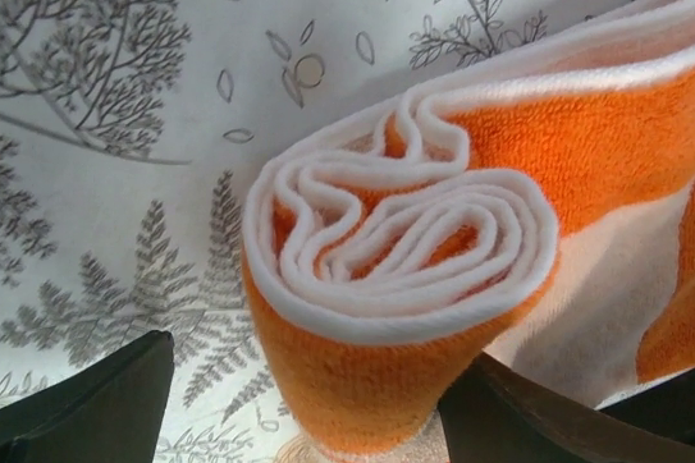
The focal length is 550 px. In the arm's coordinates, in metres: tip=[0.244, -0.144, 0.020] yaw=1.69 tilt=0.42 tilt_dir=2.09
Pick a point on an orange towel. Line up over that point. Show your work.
Orange towel: at (529, 215)
Where the gripper would land: (301, 343)
Gap right in the image ≈ 0.040 m
Gap up in the image ≈ 0.049 m
Image right, in the arm's axes = (cos(yaw), sin(yaw)) = (cos(1.69), sin(1.69)) = (-0.119, 0.993)
Image up, in the arm's axes = (-sin(yaw), cos(yaw)) = (-0.993, -0.119)
Move = gap right × image right + gap up × image up = 0.040 × (-0.119, 0.993) + 0.049 × (-0.993, -0.119) = (-0.053, 0.034) m
New position = tip + move = (0.244, -0.144) + (-0.053, 0.034) = (0.191, -0.110) m
Length of the move = √((-0.053)² + 0.034²) = 0.063 m
Lined up before moving (within 0.02 m)? 0.063 ≥ 0.02, so no
